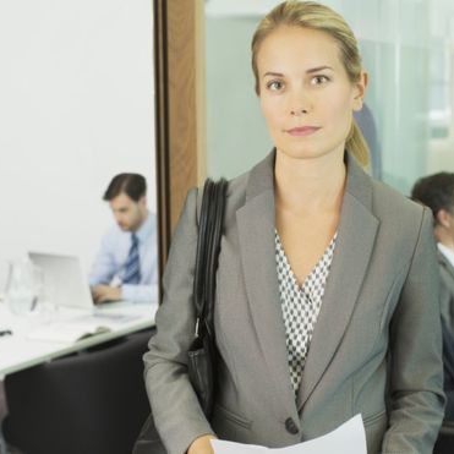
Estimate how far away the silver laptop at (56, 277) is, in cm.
459.8
